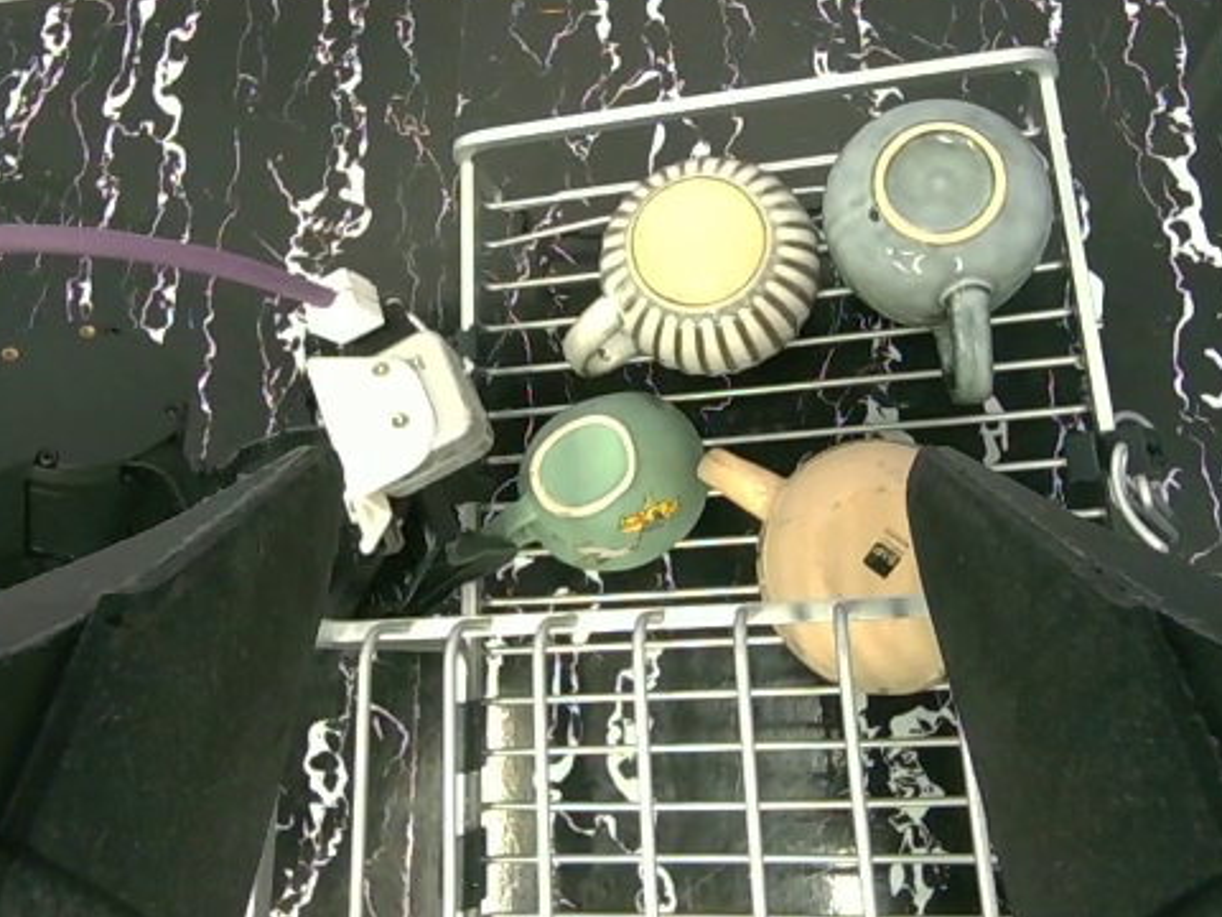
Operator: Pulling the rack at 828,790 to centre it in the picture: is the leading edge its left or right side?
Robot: left
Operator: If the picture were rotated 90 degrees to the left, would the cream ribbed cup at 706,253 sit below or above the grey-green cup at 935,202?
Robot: below
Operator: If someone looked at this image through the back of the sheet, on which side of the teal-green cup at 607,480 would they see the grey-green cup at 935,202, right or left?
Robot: left
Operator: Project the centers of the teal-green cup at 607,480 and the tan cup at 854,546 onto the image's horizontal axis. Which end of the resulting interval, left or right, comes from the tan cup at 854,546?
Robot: right
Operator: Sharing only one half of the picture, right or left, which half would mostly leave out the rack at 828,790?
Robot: left
